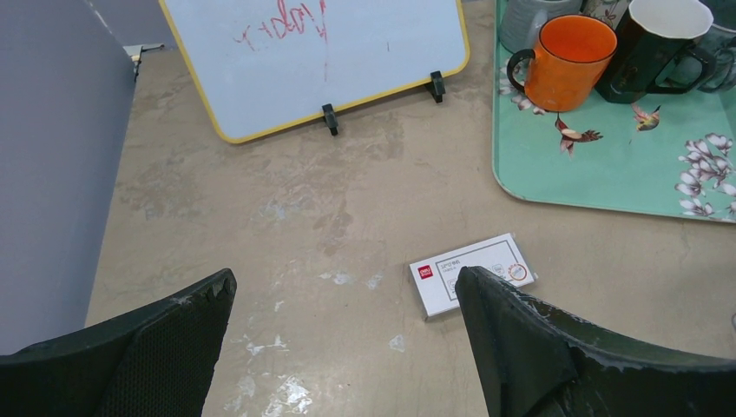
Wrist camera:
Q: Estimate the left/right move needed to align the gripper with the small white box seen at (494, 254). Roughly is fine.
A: It's 129 millimeters to the right.
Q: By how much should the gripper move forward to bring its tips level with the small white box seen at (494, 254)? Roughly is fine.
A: Approximately 140 millimeters.
